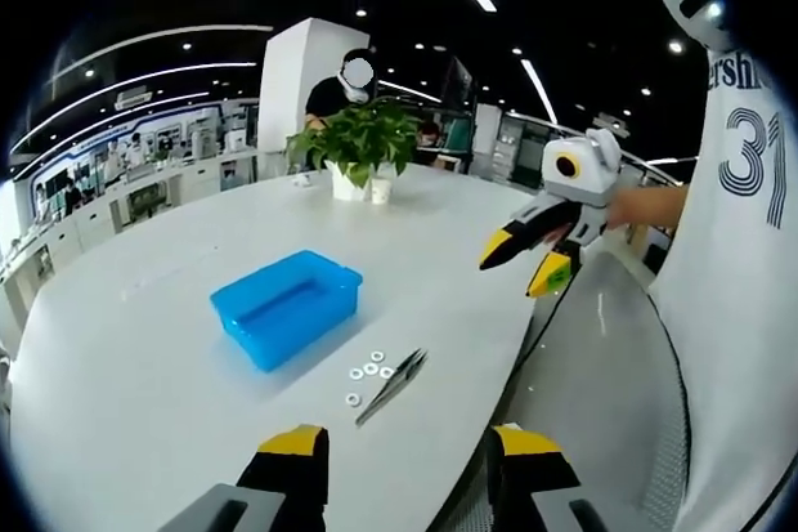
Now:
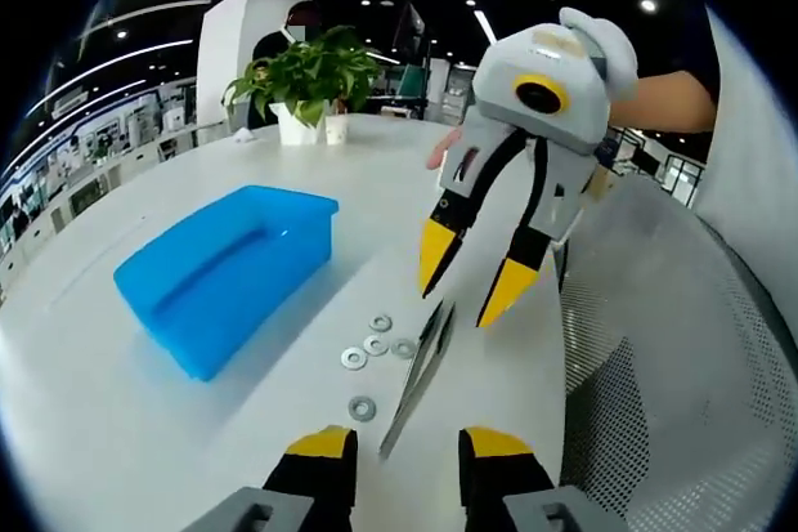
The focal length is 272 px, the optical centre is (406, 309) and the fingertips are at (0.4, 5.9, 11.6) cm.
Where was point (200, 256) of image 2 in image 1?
[268, 295]
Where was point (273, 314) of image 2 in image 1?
[315, 341]
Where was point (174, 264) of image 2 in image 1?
[250, 298]
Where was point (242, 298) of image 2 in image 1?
[297, 330]
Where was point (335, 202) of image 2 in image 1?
[360, 277]
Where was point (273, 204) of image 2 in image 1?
[321, 268]
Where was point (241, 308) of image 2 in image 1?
[295, 335]
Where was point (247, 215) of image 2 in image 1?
[303, 272]
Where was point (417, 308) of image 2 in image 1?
[403, 350]
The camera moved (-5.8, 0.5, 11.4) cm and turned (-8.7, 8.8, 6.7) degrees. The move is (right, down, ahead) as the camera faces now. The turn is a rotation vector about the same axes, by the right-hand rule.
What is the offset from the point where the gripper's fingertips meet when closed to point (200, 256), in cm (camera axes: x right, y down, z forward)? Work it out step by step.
In image 1: (268, 295)
Lens distortion: too large to triangulate
Estimated depth ≈ 19.4 cm
Right of the camera ≈ -19.0 cm
Down from the camera ≈ -4.8 cm
From the fingertips = (right, down, depth) − fingertips = (-19.0, -4.8, 19.4) − (0.4, 5.9, 11.6) = (-19.4, -10.7, 7.8) cm
Between the fingers? no
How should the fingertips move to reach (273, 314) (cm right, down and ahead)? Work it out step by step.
In image 1: (315, 341)
Lens distortion: small
Corrected for the turn = (315, 341) rotated by (8.7, -8.8, -6.7) degrees = (269, 314)
Parallax in x = 269 − 273 = -4 px, too small to triangulate
Estimated depth ≈ 17.7 cm
Right of the camera ≈ -9.4 cm
Down from the camera ≈ 0.4 cm
From the fingertips = (right, down, depth) − fingertips = (-9.4, 0.4, 17.7) − (0.4, 5.9, 11.6) = (-9.8, -5.5, 6.1) cm
Between the fingers? no
